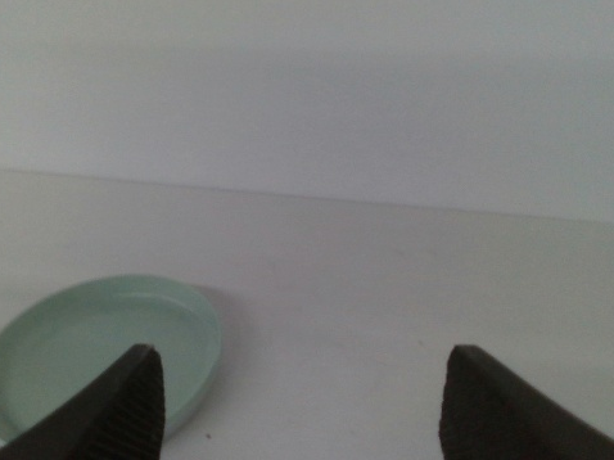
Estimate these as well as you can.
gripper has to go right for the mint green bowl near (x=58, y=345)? No
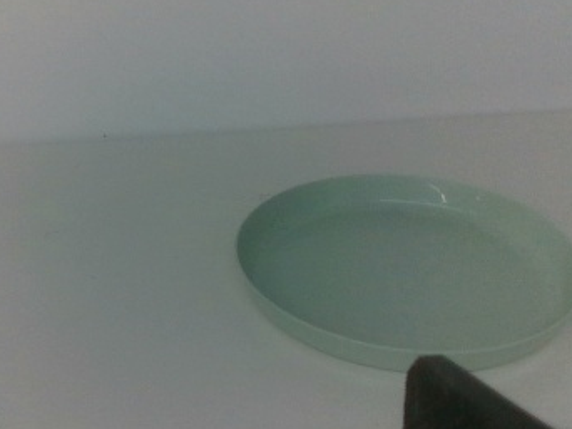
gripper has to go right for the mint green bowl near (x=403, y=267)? Yes
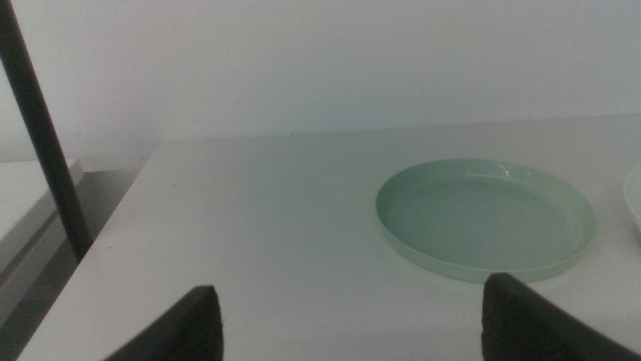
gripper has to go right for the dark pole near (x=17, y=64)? No
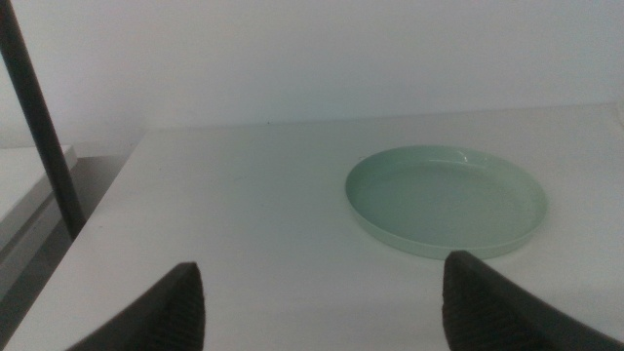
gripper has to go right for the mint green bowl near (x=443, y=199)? Yes
